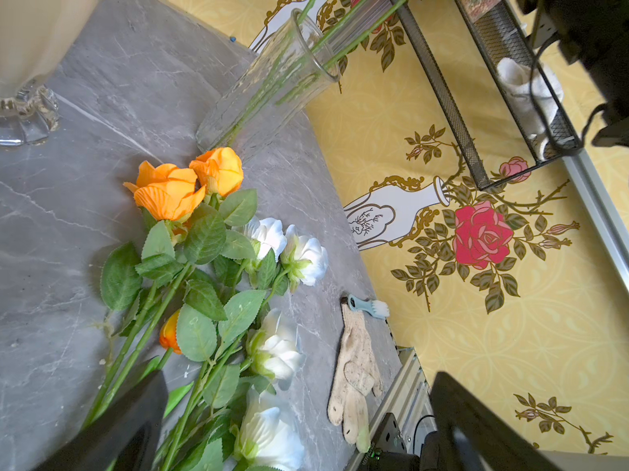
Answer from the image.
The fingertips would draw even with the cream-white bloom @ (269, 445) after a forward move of 7 cm.
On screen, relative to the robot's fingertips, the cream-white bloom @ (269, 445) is lower.
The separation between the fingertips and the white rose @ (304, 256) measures 30 cm.
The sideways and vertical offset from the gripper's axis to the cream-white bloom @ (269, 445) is 2 cm to the left and 18 cm down.
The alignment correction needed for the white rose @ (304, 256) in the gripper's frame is 2 cm to the right and 12 cm down.
